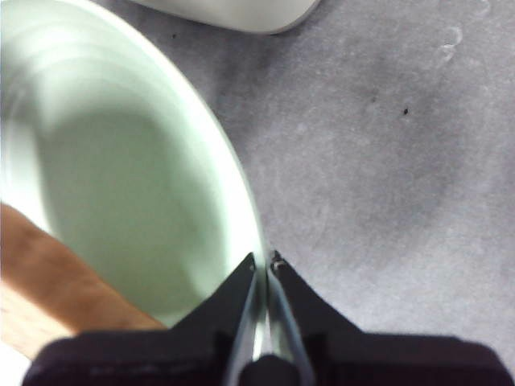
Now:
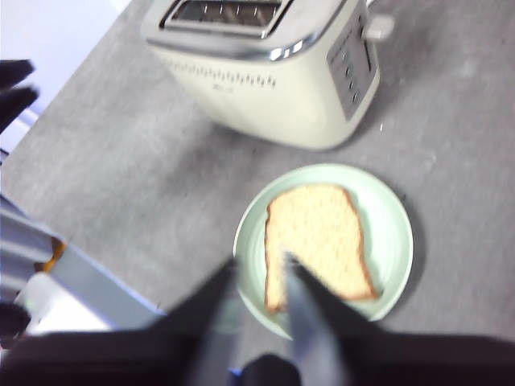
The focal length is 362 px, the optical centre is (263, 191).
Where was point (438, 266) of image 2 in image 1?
[452, 224]
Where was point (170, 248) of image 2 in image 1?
hidden
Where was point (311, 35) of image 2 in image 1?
out of view
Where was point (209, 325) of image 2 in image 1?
on the gripper
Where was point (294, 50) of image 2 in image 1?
out of view
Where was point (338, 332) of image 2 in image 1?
on the gripper
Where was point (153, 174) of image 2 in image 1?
hidden
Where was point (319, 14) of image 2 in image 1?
out of view
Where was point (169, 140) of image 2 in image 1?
hidden
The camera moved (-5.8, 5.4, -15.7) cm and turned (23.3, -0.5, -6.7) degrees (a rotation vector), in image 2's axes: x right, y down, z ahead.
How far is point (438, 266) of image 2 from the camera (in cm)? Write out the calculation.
Match in image 1: (452, 224)
Lens distortion: small
With the camera's turn undone = (452, 224) rotated by (-23.3, 0.5, 6.7) degrees = (469, 415)
Disparity in y = 415 - 266 = 149 px
Pixels from centre = 415 - 191 = 224 px
Depth = (focal length * move down - pixels from centre * move ahead) / disparity = (362 * 5.4 - 224 * (-15.7)) / 149 = (1954.8 - (-3516.8)) / 149 = 5471.6 / 149 = 36.7 cm
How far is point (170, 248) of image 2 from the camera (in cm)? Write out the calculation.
Match in image 1: hidden, so can't triangulate
Estimated depth: about 50.8 cm
